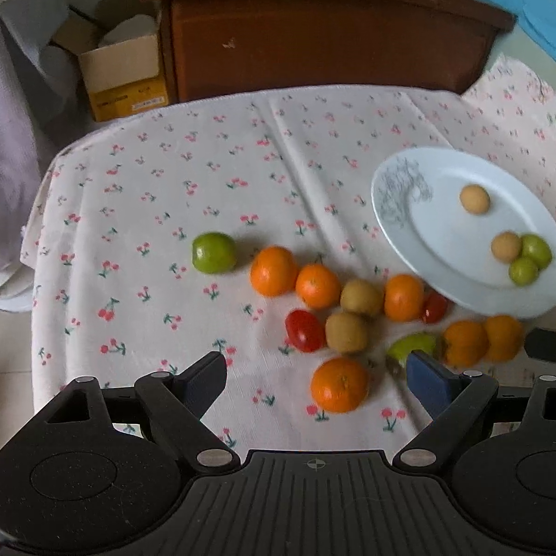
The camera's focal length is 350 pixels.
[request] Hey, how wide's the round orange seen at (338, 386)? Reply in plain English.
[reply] That'd be about 3.2 centimetres.
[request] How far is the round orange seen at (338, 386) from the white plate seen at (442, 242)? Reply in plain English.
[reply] roughly 15.5 centimetres
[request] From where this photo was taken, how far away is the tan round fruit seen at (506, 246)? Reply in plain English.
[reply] It's about 25.0 centimetres away.
